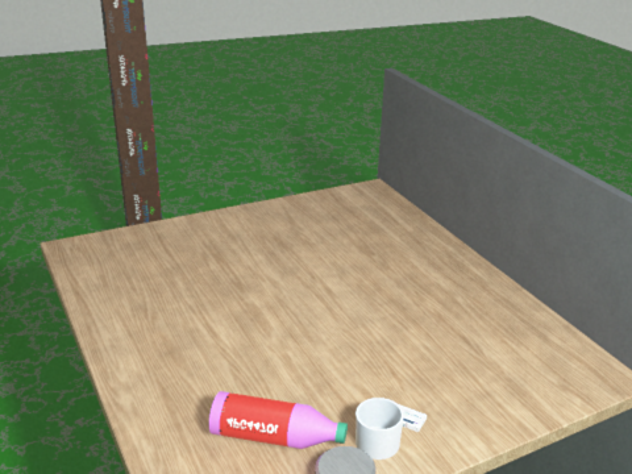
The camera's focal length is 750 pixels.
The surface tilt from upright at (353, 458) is 90°.
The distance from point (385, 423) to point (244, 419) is 22 cm.
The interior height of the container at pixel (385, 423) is 5 cm.
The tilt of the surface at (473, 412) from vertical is 90°.
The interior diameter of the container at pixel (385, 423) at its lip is 6 cm.
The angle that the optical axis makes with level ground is 29°.
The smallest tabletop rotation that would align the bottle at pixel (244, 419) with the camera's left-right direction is 14°.
